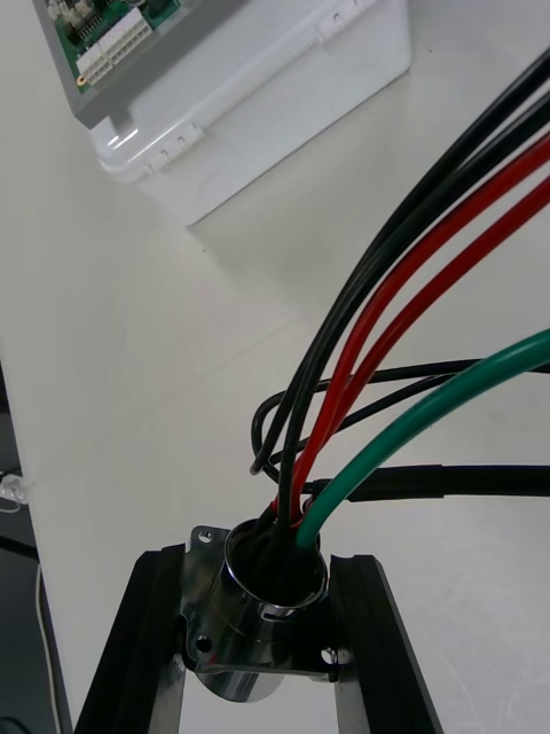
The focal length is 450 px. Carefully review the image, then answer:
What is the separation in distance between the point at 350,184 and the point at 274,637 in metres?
0.35

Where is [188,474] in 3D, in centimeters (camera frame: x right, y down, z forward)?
(-6.7, 8.8, 36.4)

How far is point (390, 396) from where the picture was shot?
307 mm

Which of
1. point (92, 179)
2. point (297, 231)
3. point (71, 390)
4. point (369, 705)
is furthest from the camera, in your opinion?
point (92, 179)

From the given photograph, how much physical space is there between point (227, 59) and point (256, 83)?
27 mm

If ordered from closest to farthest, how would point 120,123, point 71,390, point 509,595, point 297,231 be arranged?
1. point 509,595
2. point 120,123
3. point 297,231
4. point 71,390

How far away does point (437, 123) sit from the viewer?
0.35m

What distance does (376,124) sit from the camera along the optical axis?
37.2 cm

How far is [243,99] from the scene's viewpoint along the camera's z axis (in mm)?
320

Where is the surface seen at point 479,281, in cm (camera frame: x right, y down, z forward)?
(14.4, -5.8, 31.0)

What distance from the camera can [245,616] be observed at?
0.09 meters

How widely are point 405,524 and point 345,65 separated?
33.4cm

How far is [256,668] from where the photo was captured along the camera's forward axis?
88 millimetres

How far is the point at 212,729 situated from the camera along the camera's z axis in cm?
30.6

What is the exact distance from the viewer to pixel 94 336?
1.457 ft

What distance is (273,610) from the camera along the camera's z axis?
0.292 ft

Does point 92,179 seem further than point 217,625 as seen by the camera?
Yes

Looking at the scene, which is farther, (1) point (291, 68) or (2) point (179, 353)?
(2) point (179, 353)

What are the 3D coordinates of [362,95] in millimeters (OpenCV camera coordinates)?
(76, -225, 371)

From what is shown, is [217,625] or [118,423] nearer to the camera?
[217,625]

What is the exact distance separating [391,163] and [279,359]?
0.18 metres

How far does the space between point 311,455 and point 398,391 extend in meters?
0.23

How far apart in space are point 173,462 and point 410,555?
19.5 cm
